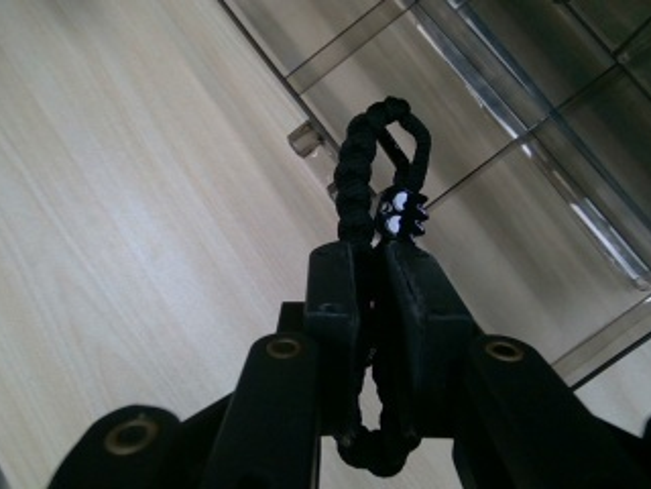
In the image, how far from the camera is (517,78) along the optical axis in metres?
0.21

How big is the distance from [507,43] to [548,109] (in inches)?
1.46

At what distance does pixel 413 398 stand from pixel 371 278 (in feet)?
0.10

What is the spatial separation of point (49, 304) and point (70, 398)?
0.04 metres

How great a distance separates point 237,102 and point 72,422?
170mm

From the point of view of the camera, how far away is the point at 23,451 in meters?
0.20

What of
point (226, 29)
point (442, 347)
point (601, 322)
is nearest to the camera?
point (442, 347)

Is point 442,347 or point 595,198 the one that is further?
point 595,198

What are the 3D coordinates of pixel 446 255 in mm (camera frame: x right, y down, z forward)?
(55, 5, 201)

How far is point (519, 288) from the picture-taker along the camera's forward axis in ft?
0.64

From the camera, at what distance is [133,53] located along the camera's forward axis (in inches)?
8.84

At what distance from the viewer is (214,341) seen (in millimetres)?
202

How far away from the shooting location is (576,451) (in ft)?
0.16

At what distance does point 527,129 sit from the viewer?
0.20m

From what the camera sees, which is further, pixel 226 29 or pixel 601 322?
pixel 226 29

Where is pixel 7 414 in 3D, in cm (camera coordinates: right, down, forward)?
(-15.0, 8.0, 20.5)

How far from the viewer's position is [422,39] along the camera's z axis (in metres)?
0.21
